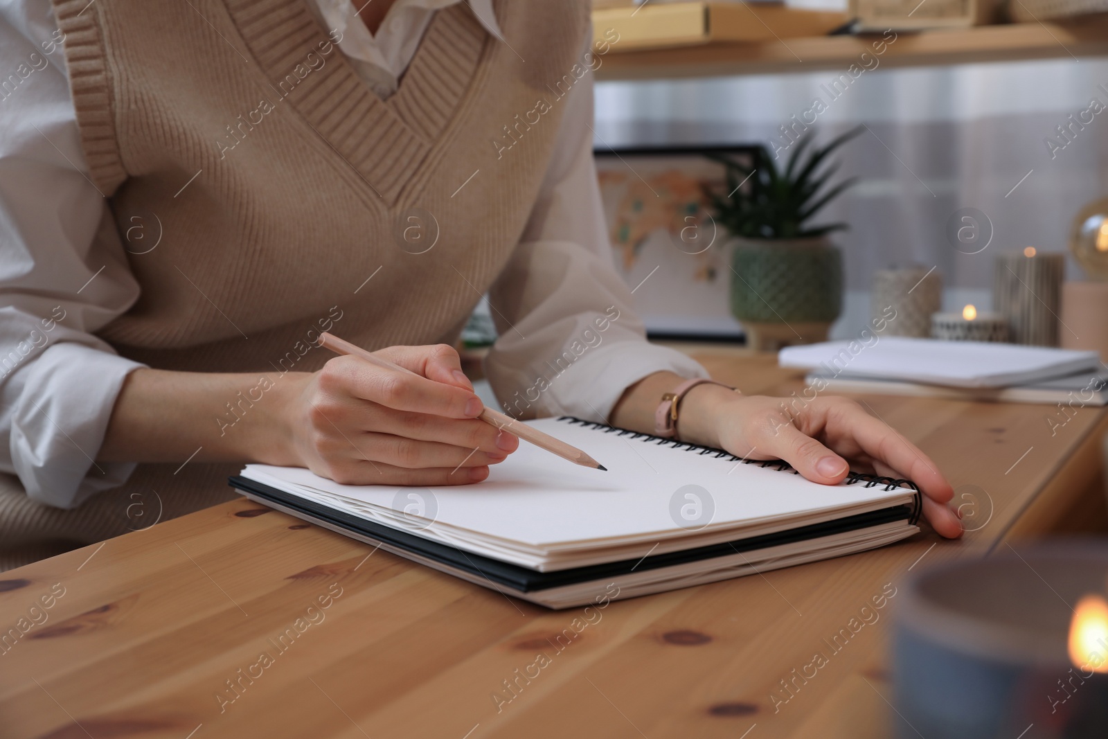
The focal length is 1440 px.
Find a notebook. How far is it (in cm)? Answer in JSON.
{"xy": [602, 517], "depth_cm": 66.4}
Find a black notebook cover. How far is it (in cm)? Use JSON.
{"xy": [562, 575], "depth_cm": 62.3}
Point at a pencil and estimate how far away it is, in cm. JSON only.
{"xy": [485, 411], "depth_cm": 73.1}
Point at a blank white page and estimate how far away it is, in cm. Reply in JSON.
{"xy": [609, 496], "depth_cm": 70.0}
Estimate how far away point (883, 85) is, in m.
1.600
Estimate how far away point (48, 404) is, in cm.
82.5
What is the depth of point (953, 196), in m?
1.566
